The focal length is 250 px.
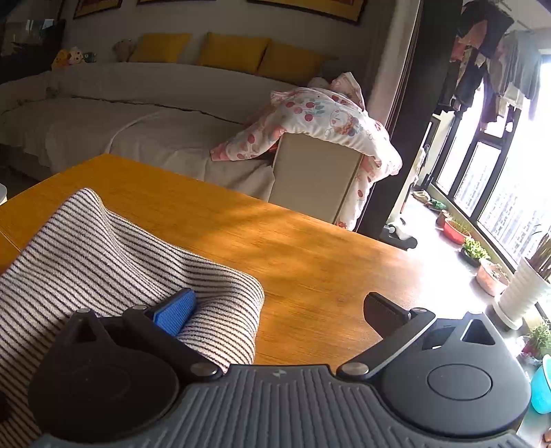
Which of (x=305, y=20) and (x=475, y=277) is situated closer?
(x=305, y=20)

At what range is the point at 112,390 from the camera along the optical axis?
0.133ft

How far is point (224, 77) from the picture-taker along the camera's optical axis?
1.223m

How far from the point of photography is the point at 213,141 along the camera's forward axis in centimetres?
85.9

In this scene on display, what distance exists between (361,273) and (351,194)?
511mm

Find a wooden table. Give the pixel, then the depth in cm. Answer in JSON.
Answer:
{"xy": [293, 248], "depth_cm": 29.4}

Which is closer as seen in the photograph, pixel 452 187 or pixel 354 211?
pixel 354 211

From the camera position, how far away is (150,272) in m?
0.143

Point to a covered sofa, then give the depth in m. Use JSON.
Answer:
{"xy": [138, 117], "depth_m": 0.886}

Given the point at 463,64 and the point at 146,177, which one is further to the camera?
the point at 463,64

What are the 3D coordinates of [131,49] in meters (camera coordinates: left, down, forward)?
(1.058, -1.320, 1.256)

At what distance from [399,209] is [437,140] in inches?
100.74

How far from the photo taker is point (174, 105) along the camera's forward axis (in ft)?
4.172

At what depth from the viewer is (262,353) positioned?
0.559 feet

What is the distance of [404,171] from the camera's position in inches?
45.89

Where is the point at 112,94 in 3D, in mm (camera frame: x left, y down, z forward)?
(1108, -922, 1259)

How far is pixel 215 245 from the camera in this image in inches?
10.26

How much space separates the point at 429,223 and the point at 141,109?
8.587 ft

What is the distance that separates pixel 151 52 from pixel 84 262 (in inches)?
71.25
